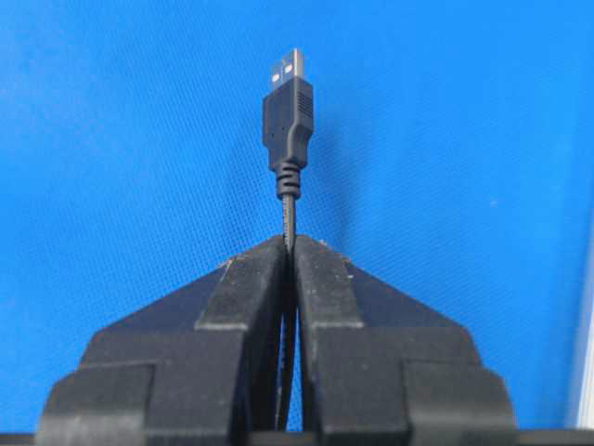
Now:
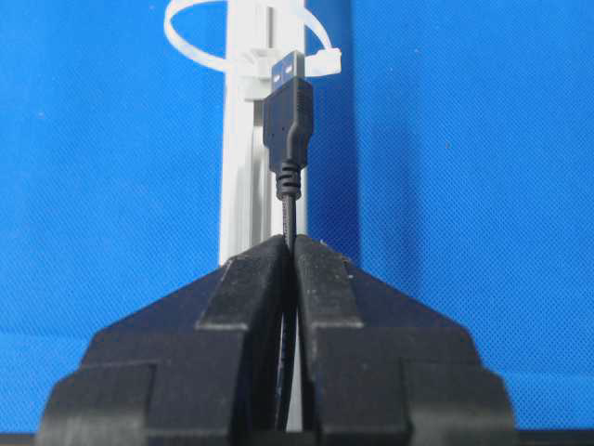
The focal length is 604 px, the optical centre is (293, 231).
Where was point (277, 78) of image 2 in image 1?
moved
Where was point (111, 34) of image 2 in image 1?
[444, 202]
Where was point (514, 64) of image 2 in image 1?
out of view
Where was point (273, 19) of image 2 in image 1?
out of view
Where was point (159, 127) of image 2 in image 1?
[492, 357]
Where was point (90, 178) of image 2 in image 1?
hidden
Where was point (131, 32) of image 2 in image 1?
[470, 204]
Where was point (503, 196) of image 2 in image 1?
out of view
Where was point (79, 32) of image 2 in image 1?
[402, 188]
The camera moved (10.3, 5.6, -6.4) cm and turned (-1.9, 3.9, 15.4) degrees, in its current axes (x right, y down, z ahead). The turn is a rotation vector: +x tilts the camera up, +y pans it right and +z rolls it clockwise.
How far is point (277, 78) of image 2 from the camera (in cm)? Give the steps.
Match in image 1: it moved, so can't triangulate
Depth ≈ 17.4 cm
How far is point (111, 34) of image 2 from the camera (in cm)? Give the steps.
Match in image 1: (444, 202)
Lens distortion: small
Corrected for the turn = (444, 202) rotated by (1.9, -3.9, -15.4) degrees = (386, 149)
Shift in x = 386 - 111 = 275 px
Pixels from centre = 386 - 293 = 93 px
Depth = (focal length · move right - pixels from centre · move ahead) / shift = (604 · 10.3 - 93 · (-6.4)) / 275 = (6221.2 - (-595.2)) / 275 = 6816.4 / 275 = 24.8 cm
